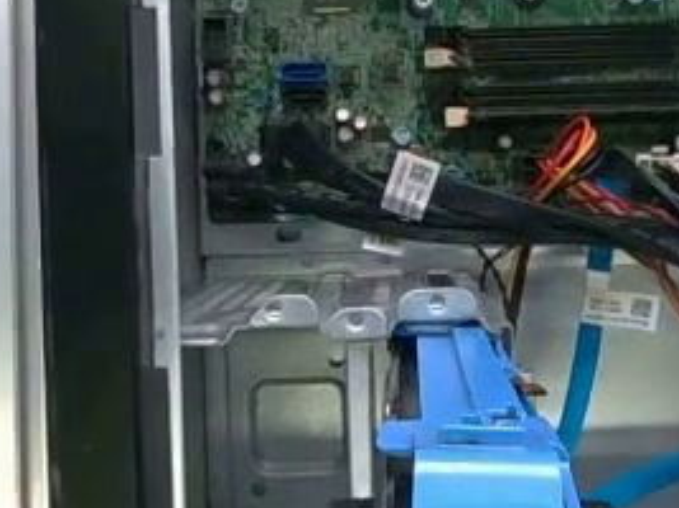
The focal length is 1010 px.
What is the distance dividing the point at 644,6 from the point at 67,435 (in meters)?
0.252

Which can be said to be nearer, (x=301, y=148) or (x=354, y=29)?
(x=301, y=148)

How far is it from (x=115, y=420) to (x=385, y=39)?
0.639 feet

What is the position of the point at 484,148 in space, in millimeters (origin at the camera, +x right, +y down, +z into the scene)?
(52, -38, 358)

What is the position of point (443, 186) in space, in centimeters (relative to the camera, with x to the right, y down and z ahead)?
(3.0, -2.0, 29.0)

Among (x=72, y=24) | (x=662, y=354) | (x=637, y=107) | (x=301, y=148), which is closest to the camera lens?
(x=72, y=24)

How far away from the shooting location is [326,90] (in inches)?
14.21

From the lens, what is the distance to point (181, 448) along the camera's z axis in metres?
0.222

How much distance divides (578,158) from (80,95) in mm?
152

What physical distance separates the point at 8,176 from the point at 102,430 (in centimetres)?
20.4

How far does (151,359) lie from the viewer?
218mm

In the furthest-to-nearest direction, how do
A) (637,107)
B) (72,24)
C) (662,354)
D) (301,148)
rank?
(662,354) > (637,107) > (301,148) > (72,24)

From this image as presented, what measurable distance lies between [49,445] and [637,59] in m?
0.238

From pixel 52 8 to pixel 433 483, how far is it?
13.5cm

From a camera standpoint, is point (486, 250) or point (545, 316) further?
point (545, 316)

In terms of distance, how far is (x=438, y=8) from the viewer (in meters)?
0.359

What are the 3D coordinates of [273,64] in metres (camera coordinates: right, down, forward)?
(-0.024, -0.069, 0.363)

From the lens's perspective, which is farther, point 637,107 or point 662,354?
point 662,354

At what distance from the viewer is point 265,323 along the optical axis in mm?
228

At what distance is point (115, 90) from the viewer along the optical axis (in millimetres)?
208

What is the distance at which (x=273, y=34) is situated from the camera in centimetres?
36.1

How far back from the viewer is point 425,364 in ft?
0.613

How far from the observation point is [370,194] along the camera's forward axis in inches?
11.87
